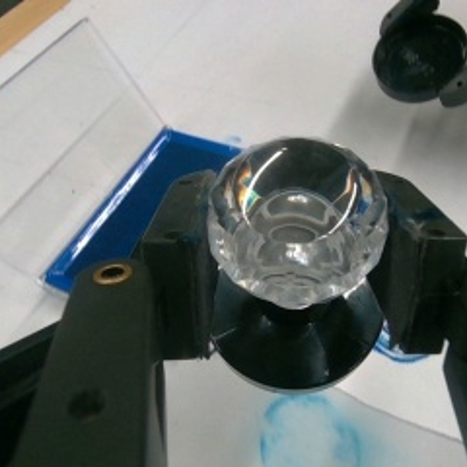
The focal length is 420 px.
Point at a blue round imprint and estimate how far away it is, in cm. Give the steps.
Location: (308, 438)
Opposite edges: (263, 431), (355, 431)
Span in pixels = 355 - 263 = 92 px
Real span ≈ 4.3 cm
Distance from the camera = focal length × real span / span in pixels = 420 × 4.3 / 92 = 19.6 cm
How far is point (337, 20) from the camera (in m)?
0.395
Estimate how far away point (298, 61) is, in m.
0.363
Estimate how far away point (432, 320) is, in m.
0.085
